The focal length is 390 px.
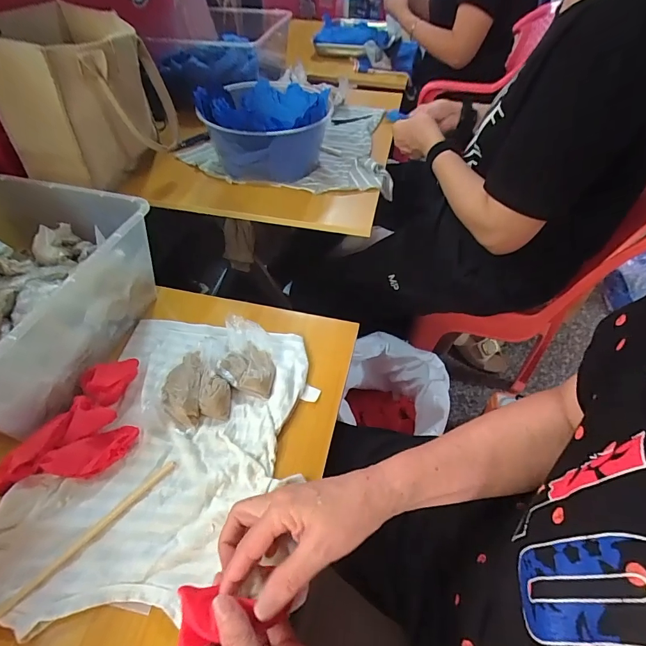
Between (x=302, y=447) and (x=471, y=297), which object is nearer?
(x=302, y=447)

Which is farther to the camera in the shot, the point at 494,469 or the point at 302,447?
the point at 302,447

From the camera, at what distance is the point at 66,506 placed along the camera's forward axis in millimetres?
375

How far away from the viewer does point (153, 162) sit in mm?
736

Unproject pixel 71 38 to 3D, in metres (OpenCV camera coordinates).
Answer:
(-0.420, -0.474, 0.643)

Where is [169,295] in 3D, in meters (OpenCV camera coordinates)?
(-0.231, -0.042, 0.579)

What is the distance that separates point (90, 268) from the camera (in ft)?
1.456

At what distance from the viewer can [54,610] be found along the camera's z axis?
1.044 ft

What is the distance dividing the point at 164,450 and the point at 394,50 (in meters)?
1.419

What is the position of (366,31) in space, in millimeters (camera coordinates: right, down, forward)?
(143, -954, 1261)

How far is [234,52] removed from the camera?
810mm

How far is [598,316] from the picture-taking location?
48.24 inches

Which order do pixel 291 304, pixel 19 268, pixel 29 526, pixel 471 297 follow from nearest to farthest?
pixel 29 526
pixel 19 268
pixel 471 297
pixel 291 304

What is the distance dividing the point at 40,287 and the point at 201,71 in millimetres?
637

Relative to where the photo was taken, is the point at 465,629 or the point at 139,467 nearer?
the point at 465,629

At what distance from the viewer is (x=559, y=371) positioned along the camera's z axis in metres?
1.082

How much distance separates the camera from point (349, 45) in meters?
1.242

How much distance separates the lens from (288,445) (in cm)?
41.6

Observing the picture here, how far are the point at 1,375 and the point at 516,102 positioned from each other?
0.729m

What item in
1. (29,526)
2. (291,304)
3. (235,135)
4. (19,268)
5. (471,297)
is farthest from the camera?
(291,304)

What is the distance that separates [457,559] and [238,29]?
1.534 meters

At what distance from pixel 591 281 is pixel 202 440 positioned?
704 millimetres

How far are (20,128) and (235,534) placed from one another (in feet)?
2.159
